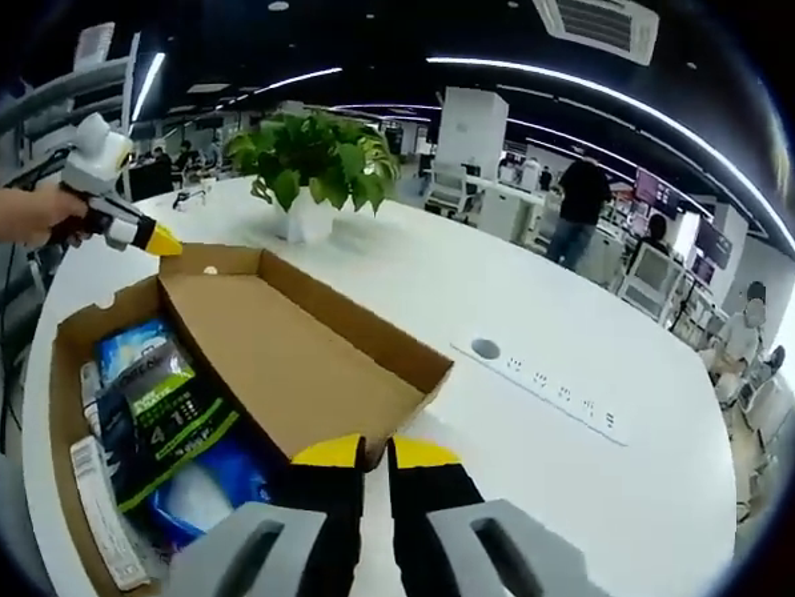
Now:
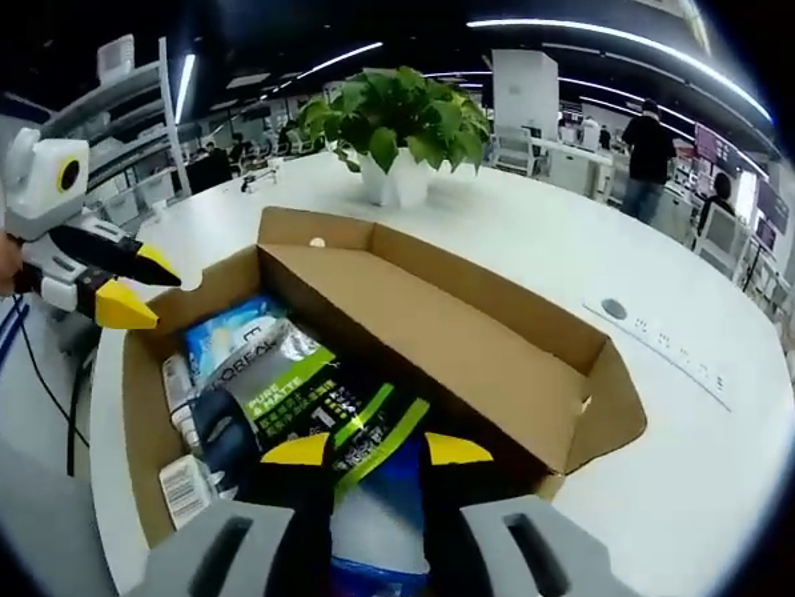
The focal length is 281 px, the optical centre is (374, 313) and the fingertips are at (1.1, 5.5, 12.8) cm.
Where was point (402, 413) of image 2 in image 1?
[223, 419]
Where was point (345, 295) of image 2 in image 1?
[205, 326]
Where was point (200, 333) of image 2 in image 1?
[111, 345]
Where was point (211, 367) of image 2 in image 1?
[115, 374]
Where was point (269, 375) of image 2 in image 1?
[153, 383]
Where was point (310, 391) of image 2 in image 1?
[174, 398]
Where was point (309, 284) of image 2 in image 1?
[181, 315]
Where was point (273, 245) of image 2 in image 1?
[169, 275]
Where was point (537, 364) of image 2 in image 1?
[369, 381]
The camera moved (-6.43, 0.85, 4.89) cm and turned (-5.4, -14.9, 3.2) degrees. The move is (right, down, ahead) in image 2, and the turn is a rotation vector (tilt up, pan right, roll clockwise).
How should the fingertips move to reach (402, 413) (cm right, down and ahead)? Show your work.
Match in image 1: (223, 419)
Lens distortion: too large to triangulate
Depth by eye: about 13.0 cm
Right of the camera: about 1.3 cm
Down from the camera: about 4.9 cm
Offset = (right, down, depth) - fingertips = (1.3, 4.9, 13.0) - (1.1, 5.5, 12.8) = (0.2, -0.6, 0.2) cm
Would closing now pinch that exact spot? yes
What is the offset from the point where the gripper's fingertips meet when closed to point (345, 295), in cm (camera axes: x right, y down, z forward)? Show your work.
Match in image 1: (205, 326)
Lens distortion: too large to triangulate
Depth by eye: about 18.7 cm
Right of the camera = (x - centre x) * depth / focal length = (345 - 374) * 18.7 / 281 = -1.9 cm
Down from the camera = (y - centre y) * depth / focal length = (295 - 313) * 18.7 / 281 = -1.2 cm
Offset = (right, down, depth) - fingertips = (-1.9, -1.2, 18.7) - (1.1, 5.5, 12.8) = (-3.0, -6.7, 5.9) cm
Would closing now pinch that exact spot? no
